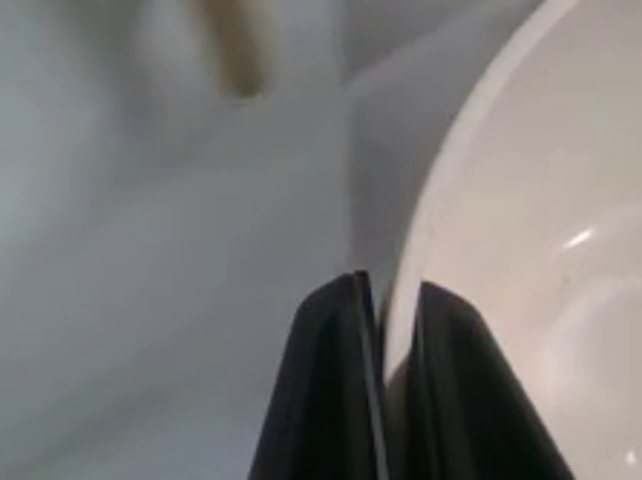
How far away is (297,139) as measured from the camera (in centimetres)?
32.5

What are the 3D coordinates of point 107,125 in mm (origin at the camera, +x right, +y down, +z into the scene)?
(-53, -28, 239)

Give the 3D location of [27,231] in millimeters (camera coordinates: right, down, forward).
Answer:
(-82, -2, 264)

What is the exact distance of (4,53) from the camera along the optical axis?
0.190 metres

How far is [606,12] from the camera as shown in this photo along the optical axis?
0.125 meters

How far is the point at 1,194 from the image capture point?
0.238 m

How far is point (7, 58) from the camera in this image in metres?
0.192

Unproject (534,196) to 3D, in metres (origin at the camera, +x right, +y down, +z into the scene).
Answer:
(0.032, -0.006, 0.144)

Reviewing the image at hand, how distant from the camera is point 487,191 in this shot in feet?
0.445

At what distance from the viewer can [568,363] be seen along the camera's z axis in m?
0.153

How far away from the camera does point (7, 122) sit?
0.212 meters

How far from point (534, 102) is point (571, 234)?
3.1 cm

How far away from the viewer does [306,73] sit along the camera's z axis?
0.289 meters
